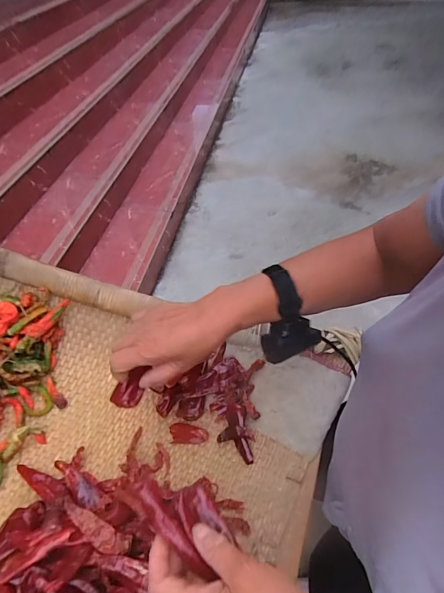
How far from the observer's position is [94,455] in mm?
474

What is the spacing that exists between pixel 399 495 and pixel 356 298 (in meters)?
0.230

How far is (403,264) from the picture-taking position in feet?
1.242

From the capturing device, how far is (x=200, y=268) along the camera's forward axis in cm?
188.7

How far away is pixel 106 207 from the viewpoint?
1839 millimetres

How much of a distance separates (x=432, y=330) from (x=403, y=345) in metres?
0.031

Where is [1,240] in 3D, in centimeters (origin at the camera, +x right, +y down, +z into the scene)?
(-99.9, -25.5, 158.2)

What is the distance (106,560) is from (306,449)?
248mm

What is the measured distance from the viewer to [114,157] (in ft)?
6.973

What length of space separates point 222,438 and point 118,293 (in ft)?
0.872

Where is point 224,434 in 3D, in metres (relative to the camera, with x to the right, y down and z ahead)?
(0.003, 0.178, 0.452)

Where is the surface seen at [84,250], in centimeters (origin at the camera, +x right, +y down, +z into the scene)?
(-62.8, -21.2, 160.2)

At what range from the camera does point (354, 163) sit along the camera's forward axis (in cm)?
261.1

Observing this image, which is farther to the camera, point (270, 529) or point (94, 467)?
point (94, 467)

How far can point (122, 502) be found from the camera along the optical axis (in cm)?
39.1

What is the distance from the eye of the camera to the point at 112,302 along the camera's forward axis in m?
0.544

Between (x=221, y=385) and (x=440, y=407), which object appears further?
(x=221, y=385)

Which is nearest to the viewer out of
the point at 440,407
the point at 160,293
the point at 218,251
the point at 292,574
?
the point at 440,407

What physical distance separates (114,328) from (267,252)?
161.1cm

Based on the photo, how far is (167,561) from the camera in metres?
0.272

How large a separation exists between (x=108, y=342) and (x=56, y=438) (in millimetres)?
156

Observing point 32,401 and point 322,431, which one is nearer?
point 322,431

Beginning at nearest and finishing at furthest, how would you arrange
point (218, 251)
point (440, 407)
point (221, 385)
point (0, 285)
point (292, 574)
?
point (440, 407) < point (292, 574) < point (221, 385) < point (0, 285) < point (218, 251)
